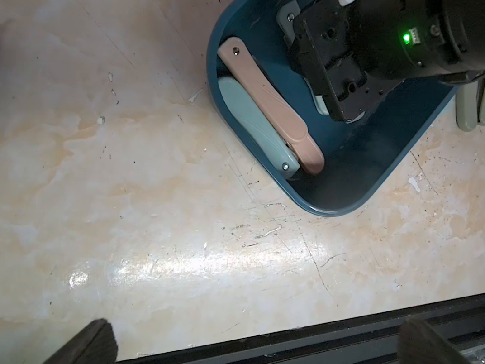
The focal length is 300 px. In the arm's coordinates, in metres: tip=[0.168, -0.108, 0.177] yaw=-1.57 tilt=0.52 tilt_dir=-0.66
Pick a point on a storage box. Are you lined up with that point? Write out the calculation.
Storage box: at (397, 150)
Spot straight below the gripper: (186, 221)
Error right in the picture ≈ 0.159 m
Error up in the picture ≈ 0.055 m
Picture right, in the arm's axes = (cos(yaw), sin(yaw)) = (cos(-1.57), sin(-1.57)) = (0.001, -1.000)
Picture up, in the arm's axes = (-sin(yaw), cos(yaw)) = (1.000, 0.001)
Move = error right × picture right + error up × picture up = 0.159 × (0.001, -1.000) + 0.055 × (1.000, 0.001) = (0.055, -0.159) m
Target = tip + move = (0.168, -0.108) + (0.055, -0.159) = (0.223, -0.267) m
Length of the move = √(0.055² + (-0.159)²) = 0.168 m
Lined up (within 0.02 m)? 0.168 ≥ 0.02, so no
